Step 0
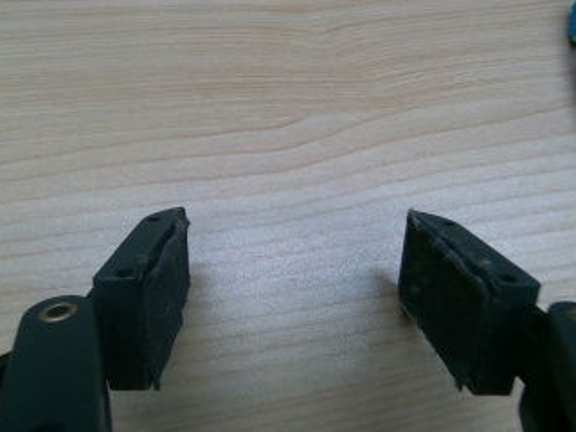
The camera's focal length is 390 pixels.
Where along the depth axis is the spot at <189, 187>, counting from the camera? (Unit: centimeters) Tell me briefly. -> It's roughly 12.1 centimeters from the lens.
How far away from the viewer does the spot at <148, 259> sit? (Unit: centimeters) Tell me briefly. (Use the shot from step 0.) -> Close to 6.9 centimeters.
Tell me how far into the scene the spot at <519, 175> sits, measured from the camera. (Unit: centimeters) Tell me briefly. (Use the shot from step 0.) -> 13.3 centimeters or so.
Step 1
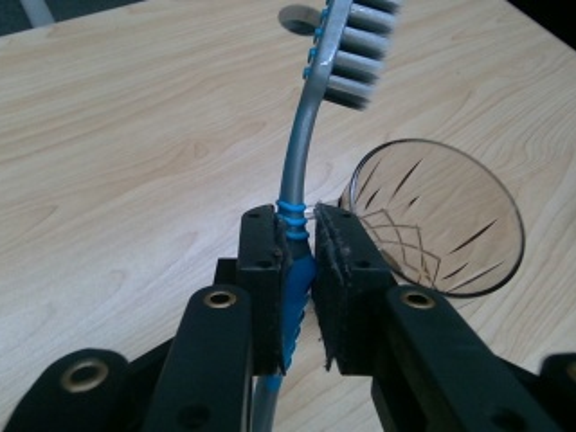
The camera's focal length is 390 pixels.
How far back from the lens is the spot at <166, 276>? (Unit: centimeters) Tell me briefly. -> Depth: 23.5 centimeters.
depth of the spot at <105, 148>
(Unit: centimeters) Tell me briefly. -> Somewhere near 27.1 centimeters.
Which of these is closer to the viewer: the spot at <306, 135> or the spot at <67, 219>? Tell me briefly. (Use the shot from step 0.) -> The spot at <67, 219> is in front.
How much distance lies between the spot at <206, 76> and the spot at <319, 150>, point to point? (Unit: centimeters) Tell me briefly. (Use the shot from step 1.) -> I get 11.5 centimeters.
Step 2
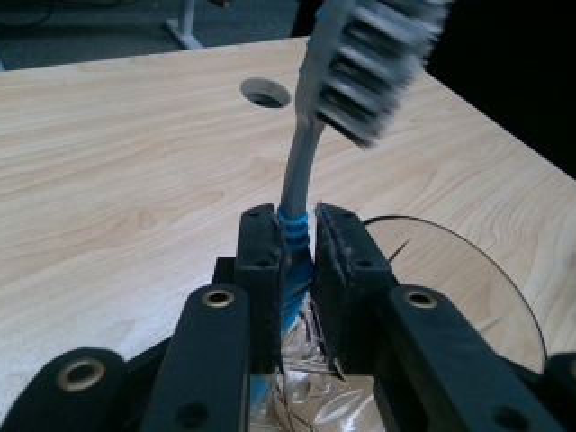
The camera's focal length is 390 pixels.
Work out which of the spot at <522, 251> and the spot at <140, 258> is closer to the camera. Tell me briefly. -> The closer one is the spot at <140, 258>.
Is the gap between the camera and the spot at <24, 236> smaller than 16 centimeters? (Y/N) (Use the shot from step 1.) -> N
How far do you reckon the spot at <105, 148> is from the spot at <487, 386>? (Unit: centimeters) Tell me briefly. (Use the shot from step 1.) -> They're about 27.7 centimeters apart.
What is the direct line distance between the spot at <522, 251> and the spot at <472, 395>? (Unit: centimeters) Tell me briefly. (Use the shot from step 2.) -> Somewhere around 32.6 centimeters.
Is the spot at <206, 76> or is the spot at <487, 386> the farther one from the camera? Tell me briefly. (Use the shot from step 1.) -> The spot at <206, 76> is more distant.
